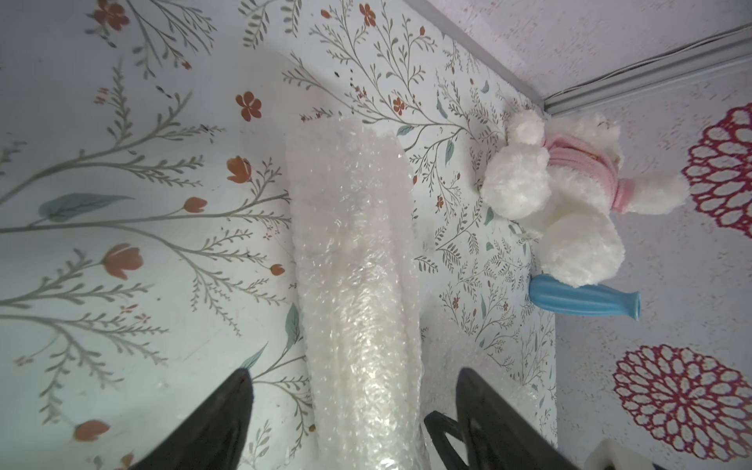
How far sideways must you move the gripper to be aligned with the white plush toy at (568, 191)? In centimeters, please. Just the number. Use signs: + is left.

-28.1

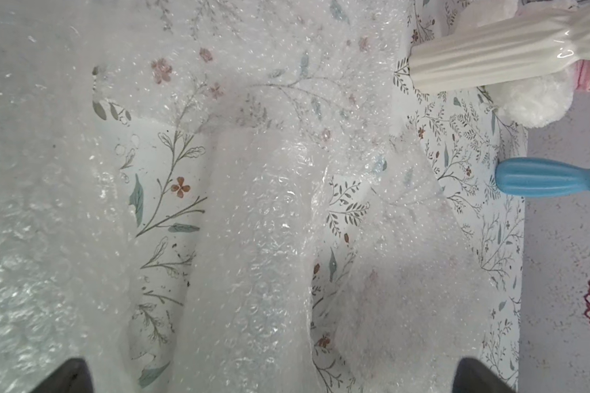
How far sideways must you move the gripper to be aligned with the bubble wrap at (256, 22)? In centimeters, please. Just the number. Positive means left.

1.8

